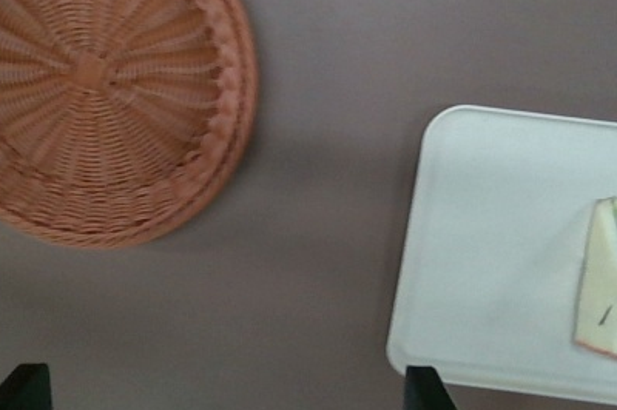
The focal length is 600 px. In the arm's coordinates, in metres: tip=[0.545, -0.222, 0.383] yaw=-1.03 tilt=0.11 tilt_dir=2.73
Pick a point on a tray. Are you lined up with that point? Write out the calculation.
Tray: at (506, 250)
Spot straight below the gripper: (297, 143)
Error right in the picture ≈ 0.190 m
Error up in the picture ≈ -0.098 m
Picture right, in the arm's axes = (cos(yaw), sin(yaw)) = (cos(-1.03), sin(-1.03)) = (0.515, -0.857)
Picture up, in the arm's axes = (-sin(yaw), cos(yaw)) = (0.857, 0.515)
Move = error right × picture right + error up × picture up = 0.190 × (0.515, -0.857) + (-0.098) × (0.857, 0.515) = (0.014, -0.213) m
New position = tip + move = (0.545, -0.222) + (0.014, -0.213) = (0.559, -0.435) m
Length of the move = √(0.014² + (-0.213)²) = 0.213 m
Lined up (within 0.02 m)? 0.213 ≥ 0.02, so no
